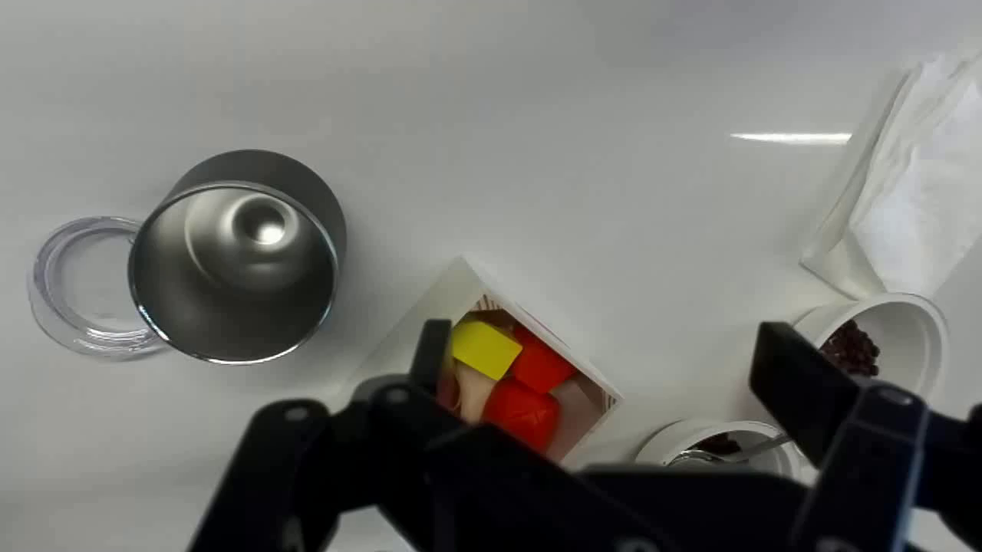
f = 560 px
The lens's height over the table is 13 inches.
